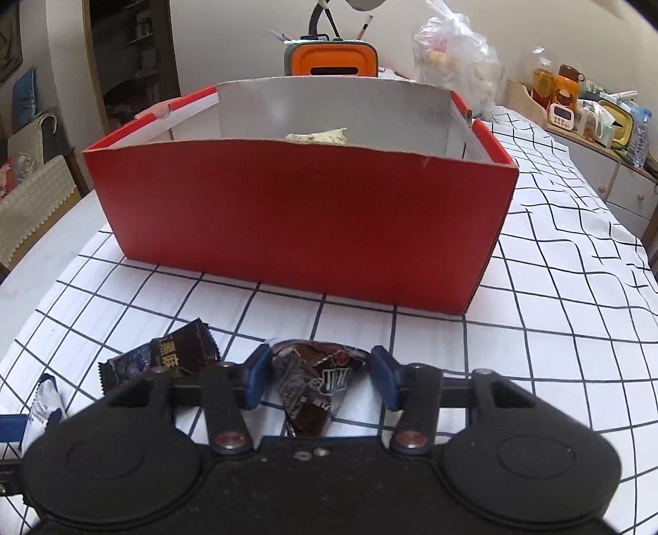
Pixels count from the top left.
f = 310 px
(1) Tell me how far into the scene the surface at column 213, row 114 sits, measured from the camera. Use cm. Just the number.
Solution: 31.3
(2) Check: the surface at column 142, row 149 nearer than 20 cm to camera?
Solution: yep
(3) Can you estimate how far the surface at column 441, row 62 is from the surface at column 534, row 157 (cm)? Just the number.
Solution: 27.1
